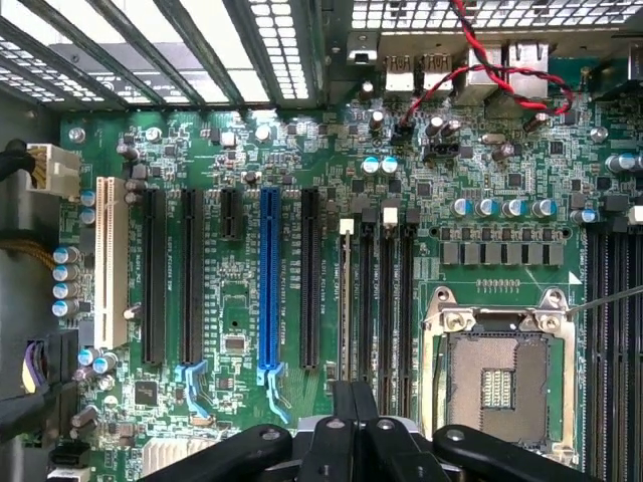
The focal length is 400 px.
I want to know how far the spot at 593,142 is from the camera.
19.9 cm
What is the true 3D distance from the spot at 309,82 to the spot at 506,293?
14.1 cm
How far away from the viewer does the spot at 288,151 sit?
20.6 cm
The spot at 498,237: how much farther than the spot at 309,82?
2.7 cm
